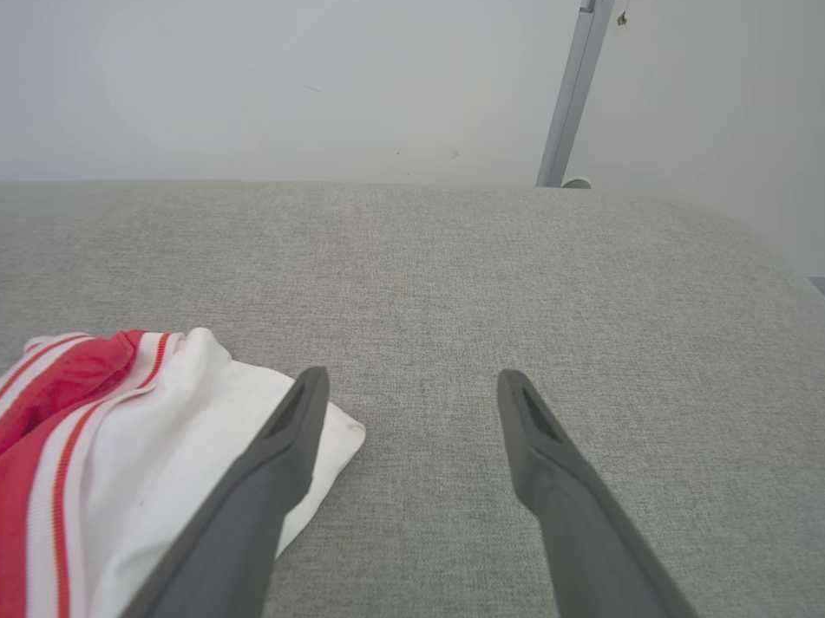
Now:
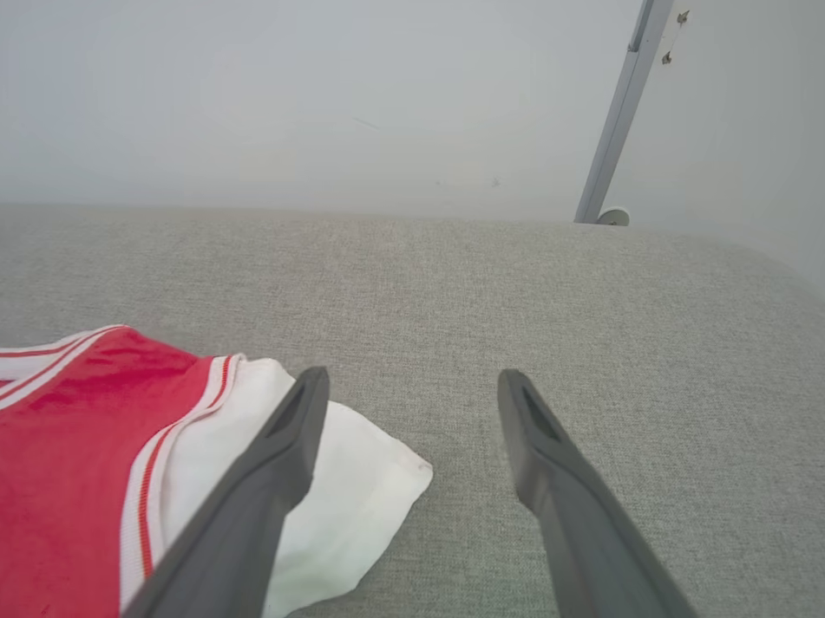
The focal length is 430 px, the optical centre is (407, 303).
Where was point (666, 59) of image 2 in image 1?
[622, 20]
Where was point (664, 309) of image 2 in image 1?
[618, 265]
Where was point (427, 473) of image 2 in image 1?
[359, 434]
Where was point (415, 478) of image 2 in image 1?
[346, 439]
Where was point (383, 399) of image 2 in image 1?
[317, 361]
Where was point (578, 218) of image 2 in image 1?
[539, 182]
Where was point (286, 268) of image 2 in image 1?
[222, 234]
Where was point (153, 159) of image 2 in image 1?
[91, 134]
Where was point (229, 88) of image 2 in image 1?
[166, 53]
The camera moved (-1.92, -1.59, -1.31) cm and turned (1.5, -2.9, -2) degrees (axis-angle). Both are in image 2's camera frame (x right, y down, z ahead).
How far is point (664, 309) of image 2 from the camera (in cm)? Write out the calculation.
In image 1: (618, 265)
Lens distortion: small
Corrected for the turn = (618, 265) rotated by (-1.5, 2.9, 2) degrees = (646, 283)
Parallax in y = 283 - 309 = -26 px
Pixels from centre = 283 - 303 = -20 px
Depth = (focal length * move down - pixels from centre * move ahead) / parallax = (430 * (-1.59) - (-20) * (-1.31)) / (-26) = (-683.7 - 26.2) / (-26) = -709.9 / (-26) = 27.3 cm
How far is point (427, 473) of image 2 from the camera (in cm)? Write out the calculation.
In image 1: (359, 434)
Lens distortion: small
Corrected for the turn = (359, 434) rotated by (-1.5, 2.9, 2) degrees = (376, 444)
Parallax in x = 376 - 427 = -51 px
Pixels from centre = 376 - 407 = -31 px
Depth = (focal length * move right - pixels from centre * move ahead) / parallax = (430 * (-1.92) - (-31) * (-1.31)) / (-51) = (-825.6 - 40.61) / (-51) = -866.21 / (-51) = 17.0 cm
